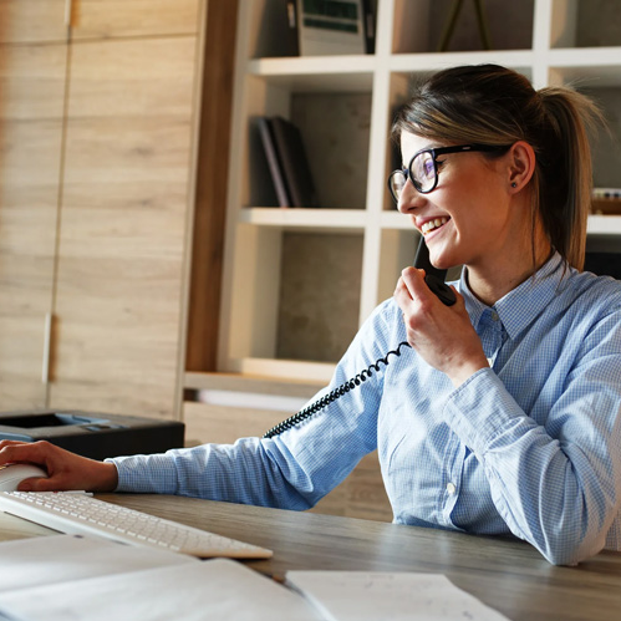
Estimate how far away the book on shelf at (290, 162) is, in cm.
329.1
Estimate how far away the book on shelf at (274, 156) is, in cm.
327.7
